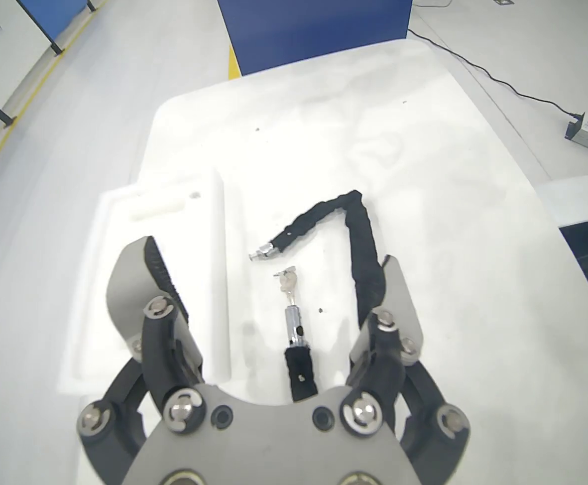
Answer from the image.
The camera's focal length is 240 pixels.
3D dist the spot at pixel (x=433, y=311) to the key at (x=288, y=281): 161 mm.
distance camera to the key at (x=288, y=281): 293 mm.
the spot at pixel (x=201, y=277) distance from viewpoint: 275 mm.
